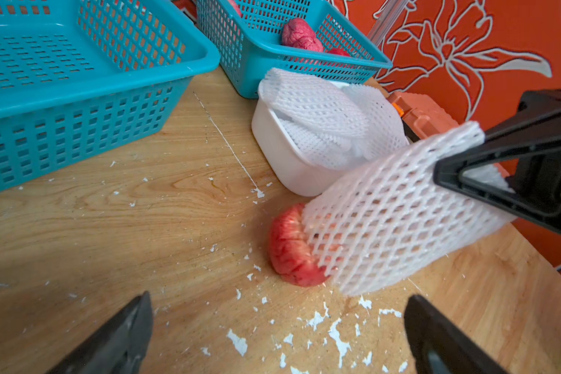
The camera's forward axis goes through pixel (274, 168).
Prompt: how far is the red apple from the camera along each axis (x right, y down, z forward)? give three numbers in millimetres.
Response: (8, 69, 212)

